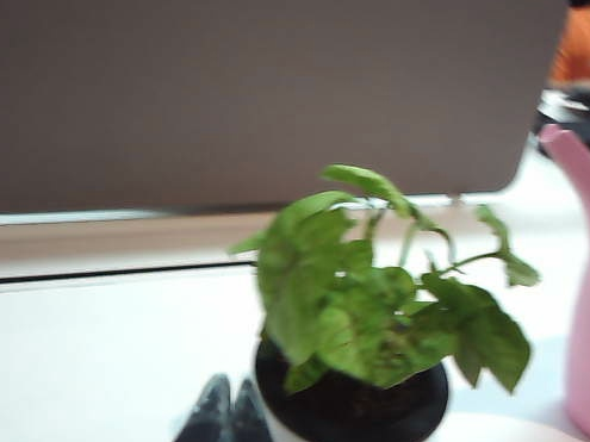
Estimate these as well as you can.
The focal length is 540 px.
Input: Along the gripper's pointing direction, how far is the fingertip plane from the plant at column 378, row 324, in cm? Answer in a sentence.
Output: The approach depth from the fingertips to the plant is about 14 cm.
Input: Does the plant appear on the left or right relative to the tool tip? Answer in a sentence.
Output: To reach the plant, the hand has to go right.
